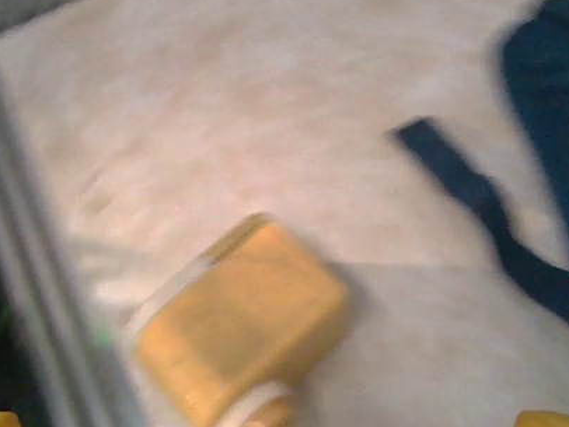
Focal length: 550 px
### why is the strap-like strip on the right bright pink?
it isn't pink, that strip is dark blue.

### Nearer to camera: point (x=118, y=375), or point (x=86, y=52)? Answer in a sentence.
Point (x=118, y=375) is nearer the lens.

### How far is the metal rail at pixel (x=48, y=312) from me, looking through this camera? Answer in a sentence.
The depth is 292mm.

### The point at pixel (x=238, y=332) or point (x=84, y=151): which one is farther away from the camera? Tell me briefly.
Farther: point (x=84, y=151)

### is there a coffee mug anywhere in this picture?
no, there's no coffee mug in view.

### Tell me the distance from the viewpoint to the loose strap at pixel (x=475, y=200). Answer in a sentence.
The loose strap at pixel (x=475, y=200) sits about 286mm away.

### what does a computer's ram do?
it temporarily holds the data and programs the computer is using so they can be reached quickly.

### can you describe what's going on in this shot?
it's a blurry view of a pale, beige mottled surface with a chunky yellow object with whitish bands lying on it. a dark blue strap-like strip trails in from the right next to a bigger dark blue shape, and a grey ridged rail-like edge runs down the left side.

